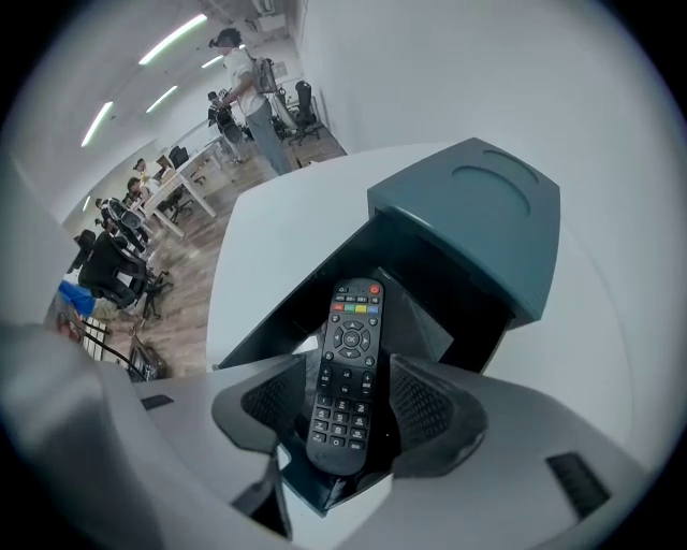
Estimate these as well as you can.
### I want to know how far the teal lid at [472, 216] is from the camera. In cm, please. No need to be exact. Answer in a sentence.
It's roughly 9 cm from the lens.

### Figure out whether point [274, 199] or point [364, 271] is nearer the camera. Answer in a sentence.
Point [364, 271] sits closer.

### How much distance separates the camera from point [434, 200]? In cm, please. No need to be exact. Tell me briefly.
11 cm.

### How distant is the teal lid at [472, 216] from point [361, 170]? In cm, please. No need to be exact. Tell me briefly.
Straight line: 23 cm.

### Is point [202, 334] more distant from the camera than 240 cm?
No.

